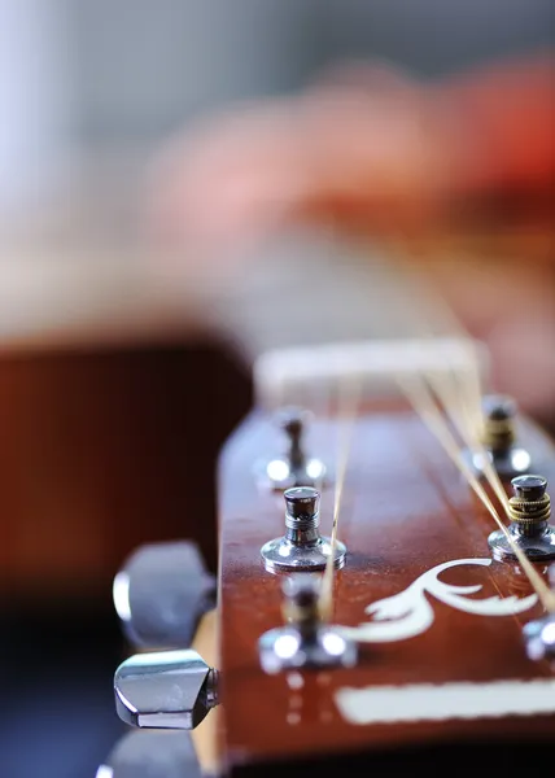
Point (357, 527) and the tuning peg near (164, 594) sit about 29 millimeters from each other.
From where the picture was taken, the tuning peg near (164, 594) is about 217 millimeters away.
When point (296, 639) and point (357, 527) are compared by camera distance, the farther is point (357, 527).
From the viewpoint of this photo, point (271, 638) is 180 millimeters away.
